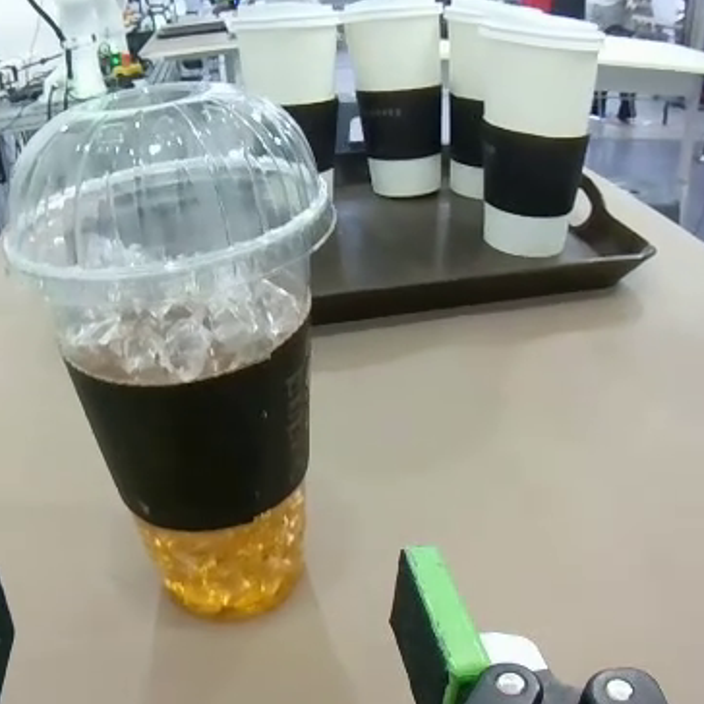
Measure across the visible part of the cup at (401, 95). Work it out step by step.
Real span ≈ 7.0 cm
Opposite edges: (356, 95), (440, 95)
Span in pixels = 440 - 356 = 84 px
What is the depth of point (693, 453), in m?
0.295
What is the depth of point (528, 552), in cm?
25.9
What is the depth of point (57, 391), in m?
0.385
